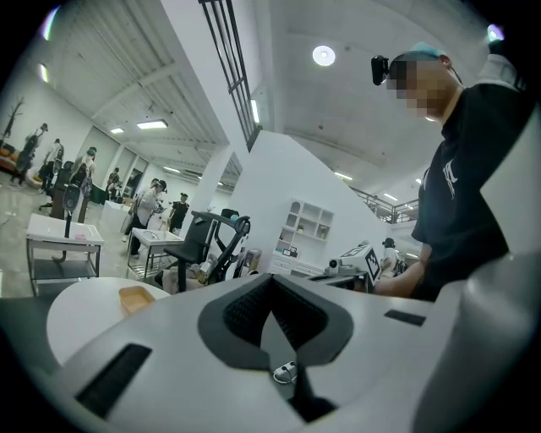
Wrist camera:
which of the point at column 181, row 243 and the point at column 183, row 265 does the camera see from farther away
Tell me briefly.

My answer is the point at column 181, row 243.

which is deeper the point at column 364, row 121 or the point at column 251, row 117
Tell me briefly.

The more distant is the point at column 364, row 121.

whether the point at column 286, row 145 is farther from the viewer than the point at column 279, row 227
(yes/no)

yes

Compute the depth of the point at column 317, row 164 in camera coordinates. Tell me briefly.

The point at column 317, row 164 sits about 288 cm away.

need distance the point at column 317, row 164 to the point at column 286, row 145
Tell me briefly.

91 cm or so.

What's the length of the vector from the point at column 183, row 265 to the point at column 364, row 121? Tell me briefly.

Best guess: 589 cm.

